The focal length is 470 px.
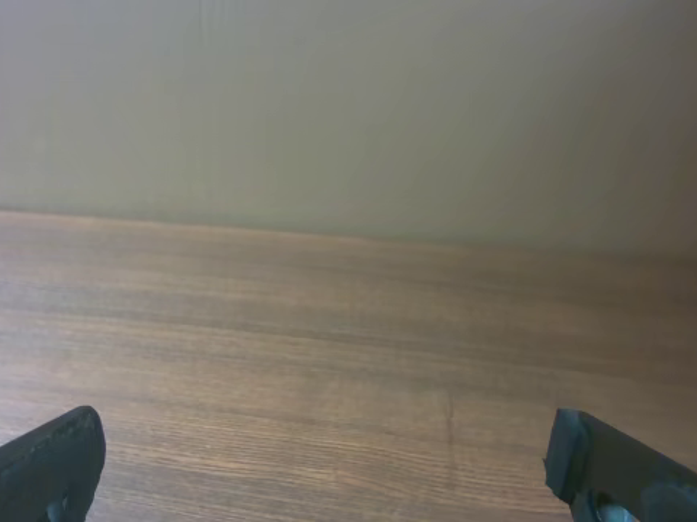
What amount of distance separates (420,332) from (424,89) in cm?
28.8

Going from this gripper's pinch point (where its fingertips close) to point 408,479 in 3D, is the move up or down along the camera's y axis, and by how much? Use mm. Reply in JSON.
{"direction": "down", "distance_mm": 103}

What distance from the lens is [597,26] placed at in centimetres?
50.4

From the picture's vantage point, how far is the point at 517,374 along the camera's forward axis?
393 mm

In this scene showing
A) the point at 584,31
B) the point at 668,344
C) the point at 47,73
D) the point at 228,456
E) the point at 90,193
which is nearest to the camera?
the point at 228,456

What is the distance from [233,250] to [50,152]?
29.6 centimetres

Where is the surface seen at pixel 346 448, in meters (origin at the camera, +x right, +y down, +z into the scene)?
(-0.002, 0.126, 0.315)

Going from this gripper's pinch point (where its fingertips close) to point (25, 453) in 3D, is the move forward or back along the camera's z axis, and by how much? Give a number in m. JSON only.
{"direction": "back", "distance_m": 0.026}

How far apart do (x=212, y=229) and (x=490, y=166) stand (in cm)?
36.5

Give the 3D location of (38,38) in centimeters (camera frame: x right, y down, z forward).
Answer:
(-37.4, -26.9, 55.1)

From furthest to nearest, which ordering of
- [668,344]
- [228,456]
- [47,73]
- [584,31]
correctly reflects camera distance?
1. [47,73]
2. [584,31]
3. [668,344]
4. [228,456]

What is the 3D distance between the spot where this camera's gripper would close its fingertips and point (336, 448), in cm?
23.8

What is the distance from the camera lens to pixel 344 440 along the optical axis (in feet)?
1.053

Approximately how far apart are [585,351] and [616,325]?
0.065 m

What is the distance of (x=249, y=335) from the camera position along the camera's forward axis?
0.421 metres

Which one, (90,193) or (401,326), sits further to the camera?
(90,193)

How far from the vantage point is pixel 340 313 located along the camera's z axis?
461mm

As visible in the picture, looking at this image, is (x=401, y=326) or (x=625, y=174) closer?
(x=401, y=326)

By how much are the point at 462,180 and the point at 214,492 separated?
45.2 centimetres

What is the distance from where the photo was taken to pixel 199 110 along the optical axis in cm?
57.7

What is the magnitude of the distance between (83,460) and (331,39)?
0.530 m

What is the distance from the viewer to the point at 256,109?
0.571m

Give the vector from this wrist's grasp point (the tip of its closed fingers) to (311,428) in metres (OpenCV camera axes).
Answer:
(-0.023, 0.083, 0.234)

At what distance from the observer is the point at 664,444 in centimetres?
33.5

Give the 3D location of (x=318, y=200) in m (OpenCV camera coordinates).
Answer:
(-0.039, -0.079, 0.618)

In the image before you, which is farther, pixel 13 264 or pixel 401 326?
pixel 13 264

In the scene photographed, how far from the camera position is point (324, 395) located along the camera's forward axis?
1.177 feet
